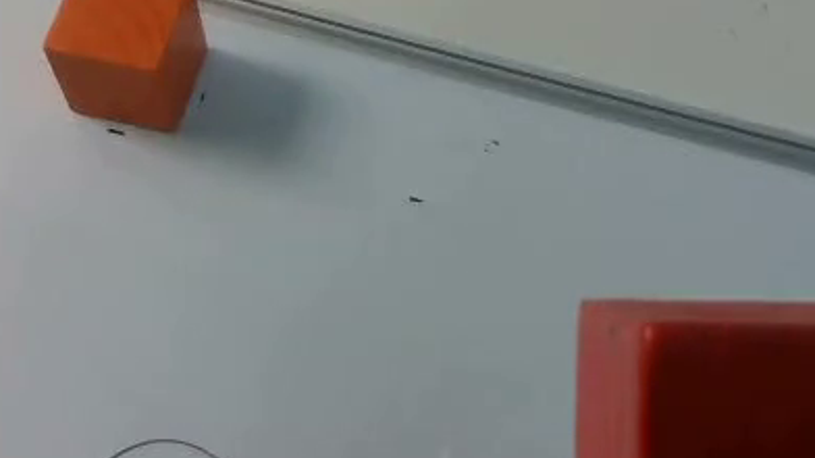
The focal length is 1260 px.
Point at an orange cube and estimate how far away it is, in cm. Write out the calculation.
Position in the image: (125, 46)
Opposite edges: (53, 27), (201, 62)
Apparent size = √((201 − 53)² + (62 − 27)²) = 152 px
Real size ≈ 6.8 cm
Depth = focal length × real size ÷ apparent size = 1260 × 6.8 ÷ 152 = 56.4 cm
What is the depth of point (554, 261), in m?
0.546
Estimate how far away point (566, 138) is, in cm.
57.0
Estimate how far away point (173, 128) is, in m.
0.572
